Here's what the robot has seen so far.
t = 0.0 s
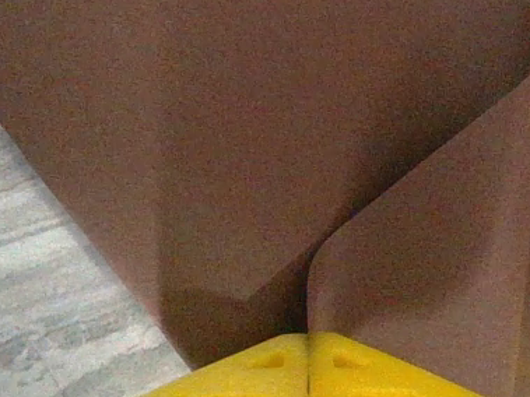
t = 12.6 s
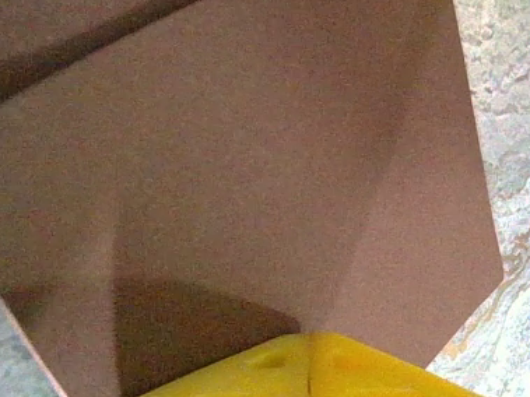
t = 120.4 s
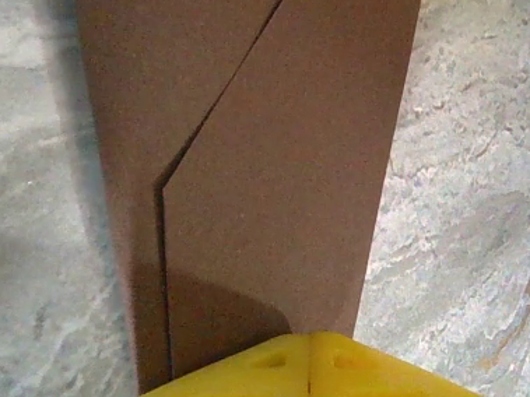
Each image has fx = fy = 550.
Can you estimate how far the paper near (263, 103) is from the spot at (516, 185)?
roughly 8.7 cm
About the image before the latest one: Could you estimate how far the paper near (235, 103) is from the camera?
roughly 7.9 cm
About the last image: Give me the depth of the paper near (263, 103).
roughly 8.1 cm
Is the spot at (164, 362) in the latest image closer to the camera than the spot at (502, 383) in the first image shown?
yes
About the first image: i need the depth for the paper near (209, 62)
roughly 9.0 cm
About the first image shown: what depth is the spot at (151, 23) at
roughly 8.7 cm
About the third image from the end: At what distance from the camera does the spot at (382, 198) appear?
roughly 10.2 cm
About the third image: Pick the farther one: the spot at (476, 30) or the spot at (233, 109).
the spot at (476, 30)
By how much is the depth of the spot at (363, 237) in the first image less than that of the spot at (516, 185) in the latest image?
3.7 cm
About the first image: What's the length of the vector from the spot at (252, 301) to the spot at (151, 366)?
roughly 1.9 cm
